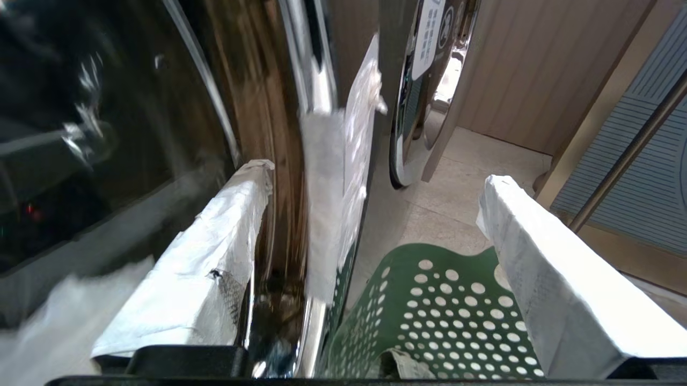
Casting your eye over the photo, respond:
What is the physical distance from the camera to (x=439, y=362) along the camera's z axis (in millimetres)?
533

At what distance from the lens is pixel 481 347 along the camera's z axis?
49.6cm

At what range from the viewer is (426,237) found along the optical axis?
38.78 inches
